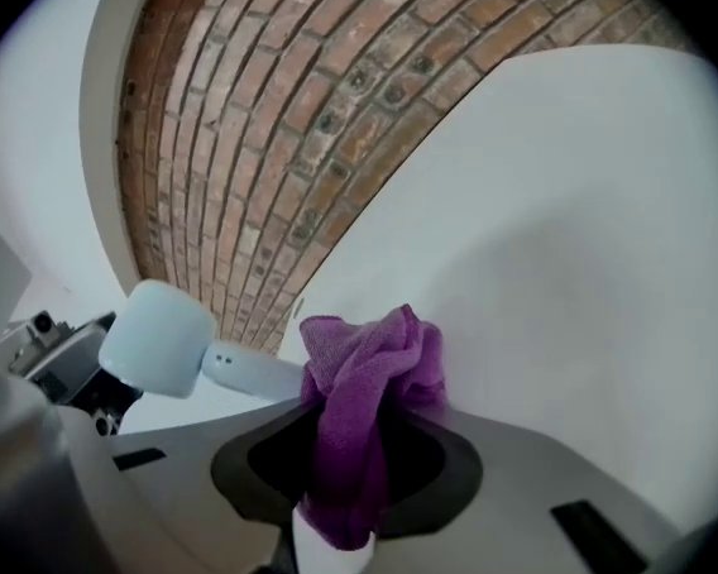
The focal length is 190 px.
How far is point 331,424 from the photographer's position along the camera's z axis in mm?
80

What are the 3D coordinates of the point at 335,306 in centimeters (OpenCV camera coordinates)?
(-4.0, 3.4, 32.6)

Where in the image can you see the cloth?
[369, 386]

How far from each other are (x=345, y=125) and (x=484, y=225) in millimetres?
310

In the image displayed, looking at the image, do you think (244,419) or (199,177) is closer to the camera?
(244,419)

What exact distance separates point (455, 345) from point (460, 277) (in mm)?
53

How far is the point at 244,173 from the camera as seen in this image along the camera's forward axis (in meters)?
0.346

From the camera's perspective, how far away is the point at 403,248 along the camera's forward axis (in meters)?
0.224

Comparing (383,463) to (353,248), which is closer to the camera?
(383,463)

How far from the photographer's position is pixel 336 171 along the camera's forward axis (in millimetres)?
350

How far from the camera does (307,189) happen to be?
1.237ft

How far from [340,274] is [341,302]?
74 millimetres

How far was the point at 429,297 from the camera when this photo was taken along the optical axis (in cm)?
16.2

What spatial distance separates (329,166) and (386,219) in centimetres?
17.2

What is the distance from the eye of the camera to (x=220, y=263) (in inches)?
20.95

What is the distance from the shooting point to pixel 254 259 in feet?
1.707

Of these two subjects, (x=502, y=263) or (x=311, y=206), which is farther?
(x=311, y=206)

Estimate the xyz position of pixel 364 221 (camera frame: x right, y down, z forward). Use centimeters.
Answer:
(1.2, -13.1, 37.6)
